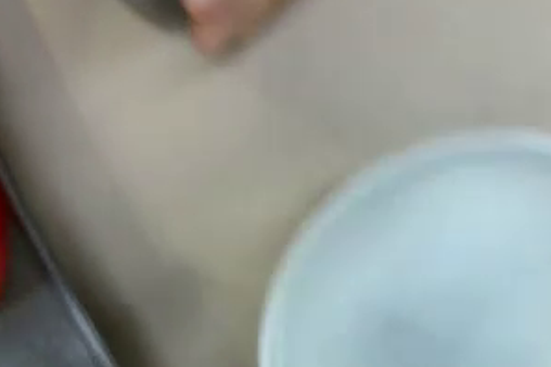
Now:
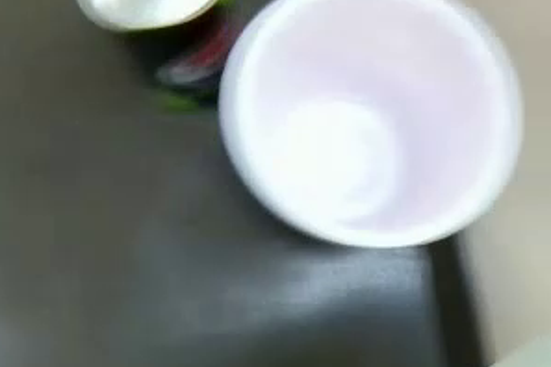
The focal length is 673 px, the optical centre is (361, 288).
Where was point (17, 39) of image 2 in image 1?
out of view
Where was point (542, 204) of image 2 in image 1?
[300, 149]
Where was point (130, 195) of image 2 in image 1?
out of view
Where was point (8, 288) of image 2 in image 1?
out of view
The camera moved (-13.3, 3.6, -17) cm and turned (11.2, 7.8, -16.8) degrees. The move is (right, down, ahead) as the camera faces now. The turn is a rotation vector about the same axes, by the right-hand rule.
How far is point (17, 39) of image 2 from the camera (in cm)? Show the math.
Same point in image 1: out of view, so can't triangulate
Estimated depth ~ 28.9 cm
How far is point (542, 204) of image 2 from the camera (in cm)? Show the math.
Same point in image 1: (300, 149)
Lens distortion: small
With the camera's turn undone = (300, 149) rotated by (-11.2, -7.8, 16.8) degrees = (233, 255)
Shift in x = 233 - 542 = -309 px
Pixels from centre = 233 - 361 = -128 px
Depth = (focal length * move right - pixels from centre * move ahead) / shift = (673 * (-13.3) - (-128) * (-17)) / (-309) = (-8950.9 - 2176) / (-309) = -11126.9 / (-309) = 36.0 cm
